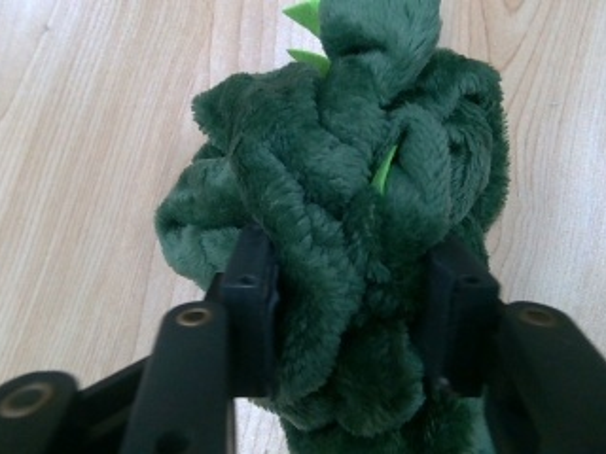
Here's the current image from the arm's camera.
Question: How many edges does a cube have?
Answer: A cube has twelve edges.

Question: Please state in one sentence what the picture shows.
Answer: The picture shows a dark green, fluffy plush item with bright green pointed pieces, positioned between the black fingers of a gripper above a light wood-grain surface.

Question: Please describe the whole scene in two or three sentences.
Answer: A crumpled, soft item of dark green plush fabric occupies the centre of the view, with a few bright green pointed pieces showing on it. Two black gripper fingers extend from the bottom of the image on either side of it. The background is a pale surface with a wood-grain pattern.

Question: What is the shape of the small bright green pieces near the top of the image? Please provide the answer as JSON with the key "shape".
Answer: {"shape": "pointed, spike-like"}

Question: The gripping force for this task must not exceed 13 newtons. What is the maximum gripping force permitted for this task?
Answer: The maximum permitted gripping force is 13 newtons.

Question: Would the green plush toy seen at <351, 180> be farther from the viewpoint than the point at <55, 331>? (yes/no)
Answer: no

